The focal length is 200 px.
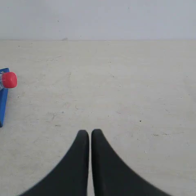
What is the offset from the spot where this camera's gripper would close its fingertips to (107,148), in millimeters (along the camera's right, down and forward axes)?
(9, -4, -28)

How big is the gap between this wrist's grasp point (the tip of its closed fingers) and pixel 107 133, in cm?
23.0

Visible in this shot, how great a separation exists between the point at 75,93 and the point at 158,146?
0.678 feet

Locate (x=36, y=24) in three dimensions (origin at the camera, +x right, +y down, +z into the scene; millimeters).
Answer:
(-207, -248, 664)

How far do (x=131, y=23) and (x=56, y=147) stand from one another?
456mm

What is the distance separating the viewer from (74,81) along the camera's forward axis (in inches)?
18.97

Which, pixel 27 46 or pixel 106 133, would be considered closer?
pixel 106 133

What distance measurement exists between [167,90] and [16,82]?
316mm

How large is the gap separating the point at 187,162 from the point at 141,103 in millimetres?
140

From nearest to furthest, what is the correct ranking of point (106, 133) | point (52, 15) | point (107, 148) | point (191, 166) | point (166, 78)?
point (107, 148) < point (191, 166) < point (106, 133) < point (166, 78) < point (52, 15)

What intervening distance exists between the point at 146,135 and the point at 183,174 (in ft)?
0.257

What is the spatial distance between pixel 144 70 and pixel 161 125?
0.610 ft

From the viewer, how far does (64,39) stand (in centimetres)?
68.5

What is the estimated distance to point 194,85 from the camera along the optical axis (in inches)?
17.43

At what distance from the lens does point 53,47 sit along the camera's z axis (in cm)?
64.4

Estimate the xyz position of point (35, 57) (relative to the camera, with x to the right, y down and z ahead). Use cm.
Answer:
(-18.7, -12.2, 59.5)

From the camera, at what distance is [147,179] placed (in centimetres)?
28.1

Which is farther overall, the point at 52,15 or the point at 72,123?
the point at 52,15

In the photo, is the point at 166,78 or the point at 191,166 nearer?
the point at 191,166

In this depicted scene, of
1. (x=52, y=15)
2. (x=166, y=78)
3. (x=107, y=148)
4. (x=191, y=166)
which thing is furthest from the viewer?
(x=52, y=15)

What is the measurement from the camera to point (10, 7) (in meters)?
0.639

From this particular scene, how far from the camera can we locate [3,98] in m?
0.416

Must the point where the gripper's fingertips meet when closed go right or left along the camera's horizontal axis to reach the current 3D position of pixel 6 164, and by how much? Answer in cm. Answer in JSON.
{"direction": "left", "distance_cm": 13.5}

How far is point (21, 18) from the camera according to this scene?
0.657 m

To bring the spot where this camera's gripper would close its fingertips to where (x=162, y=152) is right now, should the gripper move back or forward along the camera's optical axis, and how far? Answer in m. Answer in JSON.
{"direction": "forward", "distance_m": 0.192}

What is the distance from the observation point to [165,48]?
23.14 inches

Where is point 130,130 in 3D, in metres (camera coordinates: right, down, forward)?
(0.056, 0.055, 0.351)
